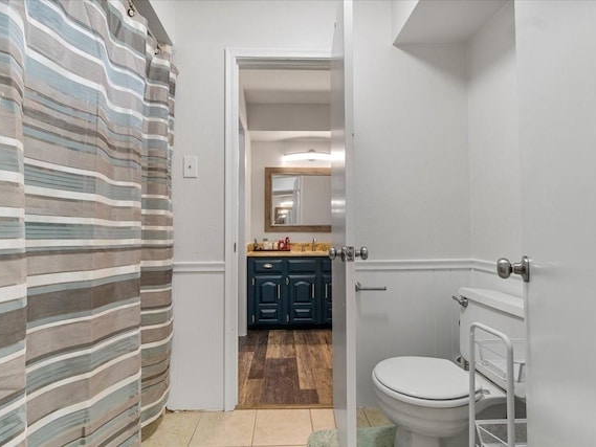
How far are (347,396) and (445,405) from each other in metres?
0.35

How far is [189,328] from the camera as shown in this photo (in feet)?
6.07

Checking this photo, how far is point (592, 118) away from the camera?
0.66 m

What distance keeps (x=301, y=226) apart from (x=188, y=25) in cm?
247

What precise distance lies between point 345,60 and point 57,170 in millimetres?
1035

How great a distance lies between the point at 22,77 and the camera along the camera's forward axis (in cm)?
75

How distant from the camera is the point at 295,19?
6.29ft

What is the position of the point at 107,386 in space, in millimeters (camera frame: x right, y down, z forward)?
(-646, 554, 1124)

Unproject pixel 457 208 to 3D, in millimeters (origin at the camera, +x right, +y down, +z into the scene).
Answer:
(916, -84, 1946)

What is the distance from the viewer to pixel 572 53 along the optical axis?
2.31 feet

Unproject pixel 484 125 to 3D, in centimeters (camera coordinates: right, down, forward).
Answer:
(99, -52, 180)

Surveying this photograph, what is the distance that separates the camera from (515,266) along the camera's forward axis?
90 centimetres

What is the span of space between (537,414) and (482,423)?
14.1 inches

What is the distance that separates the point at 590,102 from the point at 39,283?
1.36 m

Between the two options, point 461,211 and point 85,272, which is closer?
point 85,272

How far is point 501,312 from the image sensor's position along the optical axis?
1.38m

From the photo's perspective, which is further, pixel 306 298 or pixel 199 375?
pixel 306 298

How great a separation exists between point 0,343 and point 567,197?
1.22 meters

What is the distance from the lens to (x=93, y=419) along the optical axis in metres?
1.06

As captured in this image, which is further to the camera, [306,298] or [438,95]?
[306,298]

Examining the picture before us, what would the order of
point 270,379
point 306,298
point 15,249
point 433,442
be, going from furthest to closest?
point 306,298 > point 270,379 > point 433,442 > point 15,249

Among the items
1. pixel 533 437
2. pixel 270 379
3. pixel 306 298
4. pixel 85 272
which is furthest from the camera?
pixel 306 298

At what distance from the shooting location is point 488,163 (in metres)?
1.78
